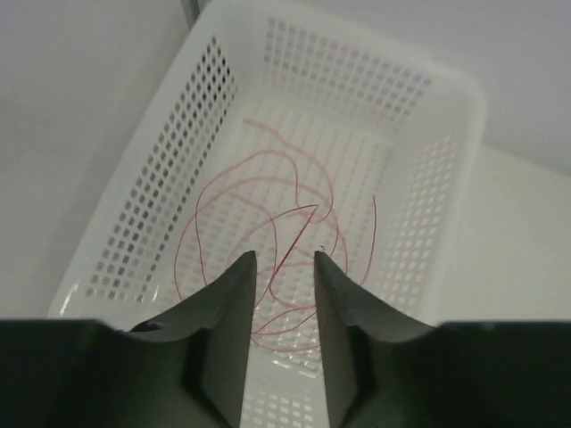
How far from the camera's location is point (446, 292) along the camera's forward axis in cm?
37.8

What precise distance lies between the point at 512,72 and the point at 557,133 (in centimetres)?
10.2

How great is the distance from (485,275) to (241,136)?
313 mm

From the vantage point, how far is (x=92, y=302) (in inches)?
10.58

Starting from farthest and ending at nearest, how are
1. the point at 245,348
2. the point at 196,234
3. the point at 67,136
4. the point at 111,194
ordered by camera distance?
the point at 196,234
the point at 111,194
the point at 67,136
the point at 245,348

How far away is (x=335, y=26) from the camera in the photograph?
0.31 metres

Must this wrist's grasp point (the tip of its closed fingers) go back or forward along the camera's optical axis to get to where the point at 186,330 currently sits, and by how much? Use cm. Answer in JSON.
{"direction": "back", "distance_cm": 7.9}

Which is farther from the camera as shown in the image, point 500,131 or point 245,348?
point 500,131

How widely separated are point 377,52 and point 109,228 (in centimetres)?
27.7

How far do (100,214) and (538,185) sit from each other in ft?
1.53

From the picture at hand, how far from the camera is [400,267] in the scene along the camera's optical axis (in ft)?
1.03

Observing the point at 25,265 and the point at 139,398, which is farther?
the point at 25,265

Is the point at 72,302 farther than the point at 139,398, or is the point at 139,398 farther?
the point at 72,302

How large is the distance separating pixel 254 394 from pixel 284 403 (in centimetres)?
3.0

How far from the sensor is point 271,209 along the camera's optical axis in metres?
0.38

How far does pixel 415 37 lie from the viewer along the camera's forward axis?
1.001 feet

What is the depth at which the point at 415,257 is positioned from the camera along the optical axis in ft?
0.98

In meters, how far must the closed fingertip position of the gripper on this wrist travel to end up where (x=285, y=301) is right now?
0.22

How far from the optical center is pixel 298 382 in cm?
34.9

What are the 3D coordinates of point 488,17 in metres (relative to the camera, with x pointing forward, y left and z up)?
(0.263, -0.153, 0.154)

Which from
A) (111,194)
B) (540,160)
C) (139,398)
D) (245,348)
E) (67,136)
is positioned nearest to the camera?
(139,398)

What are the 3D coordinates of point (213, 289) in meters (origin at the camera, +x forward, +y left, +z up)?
(0.101, 0.021, -0.020)

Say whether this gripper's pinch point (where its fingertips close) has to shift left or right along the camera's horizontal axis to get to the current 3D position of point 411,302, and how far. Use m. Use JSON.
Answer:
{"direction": "right", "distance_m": 0.102}

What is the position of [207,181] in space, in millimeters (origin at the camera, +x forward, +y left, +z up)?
(378, 86, 41)

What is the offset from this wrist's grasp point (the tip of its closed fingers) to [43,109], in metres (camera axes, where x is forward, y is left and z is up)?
(0.064, 0.149, 0.085)

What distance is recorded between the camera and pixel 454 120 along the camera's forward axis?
0.32m

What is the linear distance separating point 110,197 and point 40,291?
0.10 metres
